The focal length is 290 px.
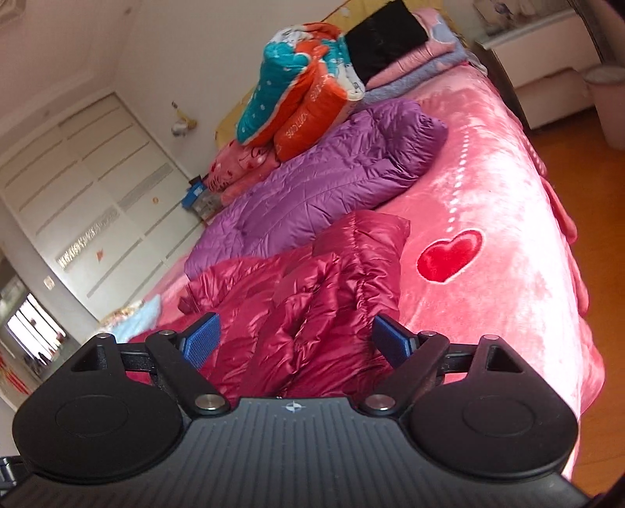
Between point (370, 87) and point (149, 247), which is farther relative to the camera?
point (149, 247)

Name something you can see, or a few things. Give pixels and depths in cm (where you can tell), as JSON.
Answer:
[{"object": "purple coat", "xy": [332, 172], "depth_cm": 41.6}, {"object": "crimson coat", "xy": [297, 297]}, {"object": "bed", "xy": [508, 188], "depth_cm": 24.0}]

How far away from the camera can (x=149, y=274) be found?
2308 millimetres

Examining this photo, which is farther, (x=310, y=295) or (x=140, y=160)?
(x=140, y=160)

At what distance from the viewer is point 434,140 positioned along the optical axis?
1.063 ft

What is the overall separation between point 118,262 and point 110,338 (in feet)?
8.400

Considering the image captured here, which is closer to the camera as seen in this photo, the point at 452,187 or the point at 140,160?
the point at 452,187

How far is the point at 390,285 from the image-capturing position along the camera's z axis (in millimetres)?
200

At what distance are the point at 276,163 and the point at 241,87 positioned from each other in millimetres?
809

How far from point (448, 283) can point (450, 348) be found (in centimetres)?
12.5

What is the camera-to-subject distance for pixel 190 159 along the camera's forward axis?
253.1 centimetres

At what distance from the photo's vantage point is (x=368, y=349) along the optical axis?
15.5 cm

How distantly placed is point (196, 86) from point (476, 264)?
2374mm

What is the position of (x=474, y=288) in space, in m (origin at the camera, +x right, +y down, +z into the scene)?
(0.120, 0.025, 0.176)

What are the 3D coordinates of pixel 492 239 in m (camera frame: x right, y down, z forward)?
(0.153, -0.010, 0.197)

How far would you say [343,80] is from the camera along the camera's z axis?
101.1 cm

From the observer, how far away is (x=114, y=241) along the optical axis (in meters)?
2.156

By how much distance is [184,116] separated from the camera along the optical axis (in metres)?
2.187
